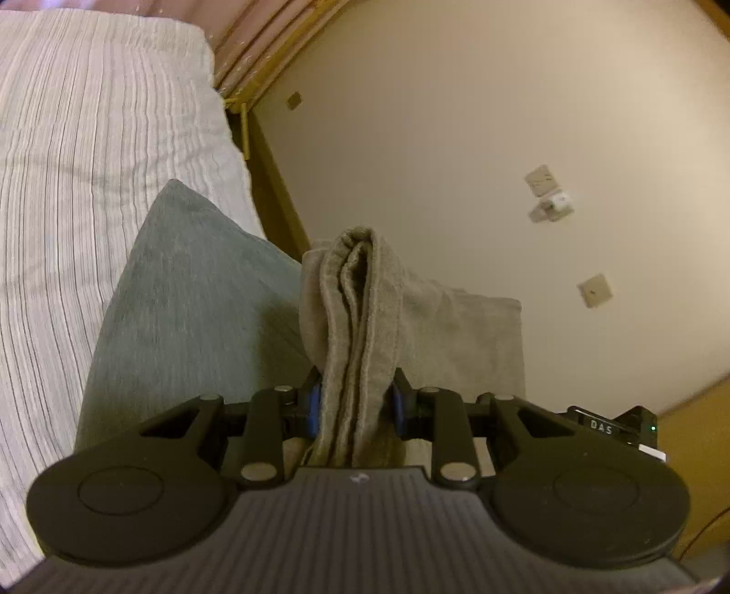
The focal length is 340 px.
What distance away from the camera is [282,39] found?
1033mm

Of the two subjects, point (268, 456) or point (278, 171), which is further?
point (278, 171)

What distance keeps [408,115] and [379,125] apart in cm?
11.1

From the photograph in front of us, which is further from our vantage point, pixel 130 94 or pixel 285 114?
pixel 285 114

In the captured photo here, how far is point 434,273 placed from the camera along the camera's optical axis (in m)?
1.118

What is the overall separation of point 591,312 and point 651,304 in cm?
22.4

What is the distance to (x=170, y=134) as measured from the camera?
45.6cm

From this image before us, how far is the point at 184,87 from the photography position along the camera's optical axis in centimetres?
49.5

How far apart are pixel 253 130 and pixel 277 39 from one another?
43.4 centimetres

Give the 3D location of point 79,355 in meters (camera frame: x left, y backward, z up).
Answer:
(0.316, -0.271, -0.072)

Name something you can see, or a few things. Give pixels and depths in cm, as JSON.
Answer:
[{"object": "folded tan cloth", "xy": [361, 320], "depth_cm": 12.5}]

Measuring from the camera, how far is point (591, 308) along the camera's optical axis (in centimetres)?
89.3

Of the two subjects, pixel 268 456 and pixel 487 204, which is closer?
pixel 268 456

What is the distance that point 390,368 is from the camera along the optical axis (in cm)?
12.1

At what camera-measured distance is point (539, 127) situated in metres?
0.837

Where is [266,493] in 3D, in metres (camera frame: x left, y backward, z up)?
(0.018, -0.053, -0.038)

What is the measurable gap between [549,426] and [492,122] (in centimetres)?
106.1

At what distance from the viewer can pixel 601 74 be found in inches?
26.74
